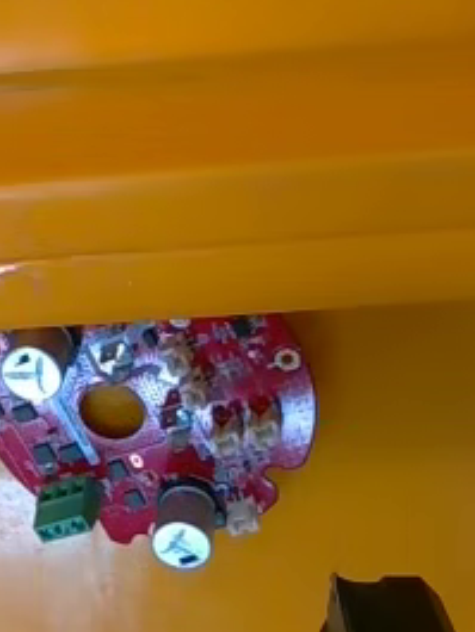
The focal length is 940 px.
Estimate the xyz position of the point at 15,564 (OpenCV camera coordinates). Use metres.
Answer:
(-0.066, 0.073, 0.287)

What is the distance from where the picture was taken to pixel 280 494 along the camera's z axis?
0.926 feet

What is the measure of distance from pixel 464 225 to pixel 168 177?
55mm

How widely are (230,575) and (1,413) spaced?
0.288 ft

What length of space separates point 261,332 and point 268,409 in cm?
2.1

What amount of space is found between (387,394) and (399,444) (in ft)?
0.06

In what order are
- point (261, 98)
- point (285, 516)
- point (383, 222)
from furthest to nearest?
point (285, 516) > point (261, 98) > point (383, 222)

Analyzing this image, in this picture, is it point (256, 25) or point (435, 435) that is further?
point (435, 435)

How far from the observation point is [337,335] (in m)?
0.26

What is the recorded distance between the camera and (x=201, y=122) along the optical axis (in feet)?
0.61

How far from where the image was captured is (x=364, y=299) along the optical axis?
0.598 ft

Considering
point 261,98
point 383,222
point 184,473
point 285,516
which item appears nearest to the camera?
point 383,222

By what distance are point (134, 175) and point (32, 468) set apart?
127mm

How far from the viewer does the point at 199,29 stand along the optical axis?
217mm

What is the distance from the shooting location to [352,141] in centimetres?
17.5

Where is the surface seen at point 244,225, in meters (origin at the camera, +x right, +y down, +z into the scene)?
(0.001, -0.017, 0.173)

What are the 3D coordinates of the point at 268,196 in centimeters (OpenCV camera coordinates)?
(0.6, -2.2, 17.1)

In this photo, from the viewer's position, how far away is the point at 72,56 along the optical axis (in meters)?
0.22

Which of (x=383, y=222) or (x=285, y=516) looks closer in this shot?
(x=383, y=222)

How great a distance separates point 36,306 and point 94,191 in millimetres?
26

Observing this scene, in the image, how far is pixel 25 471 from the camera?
26.7cm

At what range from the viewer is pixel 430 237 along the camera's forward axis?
0.582ft

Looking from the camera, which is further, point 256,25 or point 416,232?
point 256,25
